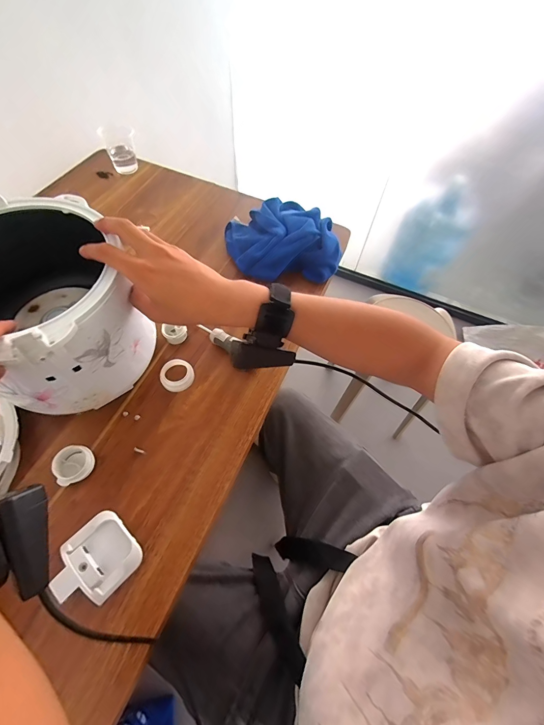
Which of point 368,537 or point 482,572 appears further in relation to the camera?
point 368,537

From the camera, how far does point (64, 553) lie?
341 mm

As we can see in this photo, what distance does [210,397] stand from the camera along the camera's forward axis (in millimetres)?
449

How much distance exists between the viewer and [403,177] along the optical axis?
1192mm

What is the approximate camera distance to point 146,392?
446 millimetres

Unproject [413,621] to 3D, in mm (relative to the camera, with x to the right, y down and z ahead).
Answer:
(126, 231, 290)

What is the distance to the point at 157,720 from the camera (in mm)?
744

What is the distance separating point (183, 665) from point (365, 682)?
0.305 m

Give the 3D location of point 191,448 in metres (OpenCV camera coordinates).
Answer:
(-0.102, 0.110, 0.415)

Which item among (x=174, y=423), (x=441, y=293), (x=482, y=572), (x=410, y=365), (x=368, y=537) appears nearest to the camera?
(x=482, y=572)

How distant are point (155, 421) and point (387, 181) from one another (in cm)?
126.2

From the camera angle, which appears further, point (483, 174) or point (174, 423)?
point (483, 174)

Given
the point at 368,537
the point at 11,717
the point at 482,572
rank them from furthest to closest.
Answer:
the point at 368,537 → the point at 482,572 → the point at 11,717

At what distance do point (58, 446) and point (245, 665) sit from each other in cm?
37.5

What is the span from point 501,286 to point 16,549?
155.0cm

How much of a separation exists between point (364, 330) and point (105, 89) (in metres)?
1.343

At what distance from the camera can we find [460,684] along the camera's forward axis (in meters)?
0.220

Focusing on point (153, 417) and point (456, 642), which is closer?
point (456, 642)

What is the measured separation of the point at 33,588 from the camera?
22.5 cm

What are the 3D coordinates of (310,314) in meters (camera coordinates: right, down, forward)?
(0.039, -0.049, 0.331)

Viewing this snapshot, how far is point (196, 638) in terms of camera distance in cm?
45.4

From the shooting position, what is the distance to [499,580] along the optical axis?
0.227m

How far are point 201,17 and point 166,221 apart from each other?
87.1 centimetres
